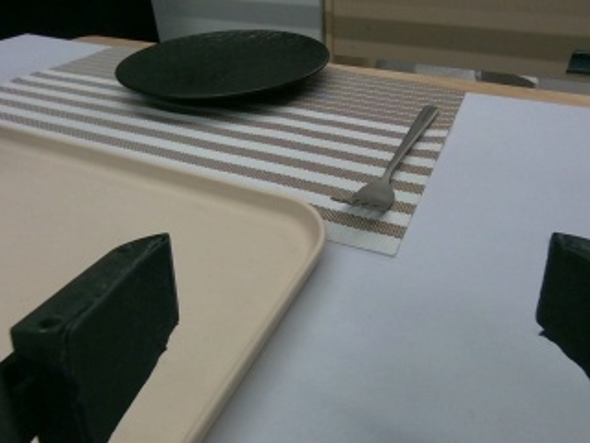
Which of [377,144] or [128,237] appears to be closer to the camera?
[128,237]

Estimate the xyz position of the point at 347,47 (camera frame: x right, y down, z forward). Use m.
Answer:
(0.192, -0.631, 1.436)

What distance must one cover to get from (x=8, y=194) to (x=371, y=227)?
0.229m

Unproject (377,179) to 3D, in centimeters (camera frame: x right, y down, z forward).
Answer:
(5.4, -2.7, 26.0)

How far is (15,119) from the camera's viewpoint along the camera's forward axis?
0.366m

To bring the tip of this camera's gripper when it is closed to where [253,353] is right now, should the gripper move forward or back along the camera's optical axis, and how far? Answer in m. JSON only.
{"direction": "forward", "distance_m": 0.042}

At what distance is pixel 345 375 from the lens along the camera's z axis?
155mm

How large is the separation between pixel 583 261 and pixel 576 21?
1.383 meters

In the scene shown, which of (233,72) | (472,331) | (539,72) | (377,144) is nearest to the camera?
(472,331)

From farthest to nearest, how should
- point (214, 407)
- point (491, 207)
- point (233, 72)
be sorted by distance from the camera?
point (233, 72)
point (491, 207)
point (214, 407)

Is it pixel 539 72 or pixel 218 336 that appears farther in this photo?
pixel 539 72

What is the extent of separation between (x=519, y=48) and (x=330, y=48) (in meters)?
0.633

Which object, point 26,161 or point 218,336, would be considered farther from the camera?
point 26,161

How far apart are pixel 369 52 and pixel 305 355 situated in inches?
56.53

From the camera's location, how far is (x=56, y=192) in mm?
264

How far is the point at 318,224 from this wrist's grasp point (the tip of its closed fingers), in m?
0.096

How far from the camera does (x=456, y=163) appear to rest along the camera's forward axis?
0.891 feet

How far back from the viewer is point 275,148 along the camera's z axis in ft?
0.979

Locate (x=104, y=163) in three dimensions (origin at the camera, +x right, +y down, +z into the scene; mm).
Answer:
(-130, -40, 282)

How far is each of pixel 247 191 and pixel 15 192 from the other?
0.154 metres

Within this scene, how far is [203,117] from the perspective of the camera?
0.349 m

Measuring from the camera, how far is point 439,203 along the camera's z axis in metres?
0.237

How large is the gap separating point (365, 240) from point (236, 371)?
0.331 feet

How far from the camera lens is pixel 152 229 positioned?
22.8 centimetres

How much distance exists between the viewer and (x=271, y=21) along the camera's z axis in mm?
1474

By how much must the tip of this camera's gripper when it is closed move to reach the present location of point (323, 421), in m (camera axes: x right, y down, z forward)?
(-0.006, 0.065, 0.030)

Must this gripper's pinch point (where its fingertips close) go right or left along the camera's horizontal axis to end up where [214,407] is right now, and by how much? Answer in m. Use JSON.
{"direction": "left", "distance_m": 0.043}
